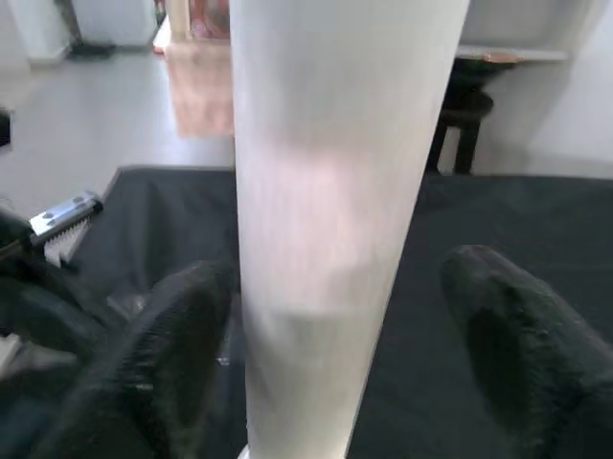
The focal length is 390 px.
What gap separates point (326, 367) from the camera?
8.4 centimetres

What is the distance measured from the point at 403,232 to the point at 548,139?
90.2 cm

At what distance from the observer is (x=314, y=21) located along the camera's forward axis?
45 mm

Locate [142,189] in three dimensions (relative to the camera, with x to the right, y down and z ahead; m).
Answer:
(-0.171, -0.039, 0.407)

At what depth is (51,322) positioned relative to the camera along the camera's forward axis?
159mm

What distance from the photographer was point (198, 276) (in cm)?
8.8

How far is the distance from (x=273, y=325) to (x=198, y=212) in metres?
0.329

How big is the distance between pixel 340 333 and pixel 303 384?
1.7 centimetres

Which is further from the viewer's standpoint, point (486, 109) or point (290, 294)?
point (486, 109)

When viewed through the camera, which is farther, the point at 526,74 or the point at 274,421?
the point at 526,74

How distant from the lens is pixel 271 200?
65 mm

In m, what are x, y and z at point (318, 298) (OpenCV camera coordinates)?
(0.002, 0.014, 0.073)

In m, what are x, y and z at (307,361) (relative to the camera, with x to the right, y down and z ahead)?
(0.001, 0.029, 0.083)

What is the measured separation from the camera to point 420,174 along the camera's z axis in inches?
2.63

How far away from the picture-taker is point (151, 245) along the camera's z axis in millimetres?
348

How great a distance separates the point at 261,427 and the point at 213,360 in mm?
36

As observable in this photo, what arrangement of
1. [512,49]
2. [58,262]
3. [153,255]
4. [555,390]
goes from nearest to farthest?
[555,390] → [58,262] → [153,255] → [512,49]

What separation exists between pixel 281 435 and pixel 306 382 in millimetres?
27

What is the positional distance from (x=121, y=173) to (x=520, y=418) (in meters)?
0.441

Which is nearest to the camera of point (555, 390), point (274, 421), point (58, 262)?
point (555, 390)

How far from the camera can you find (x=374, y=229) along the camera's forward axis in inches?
2.57

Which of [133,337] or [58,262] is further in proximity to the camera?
[58,262]

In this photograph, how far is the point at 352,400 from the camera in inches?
3.80
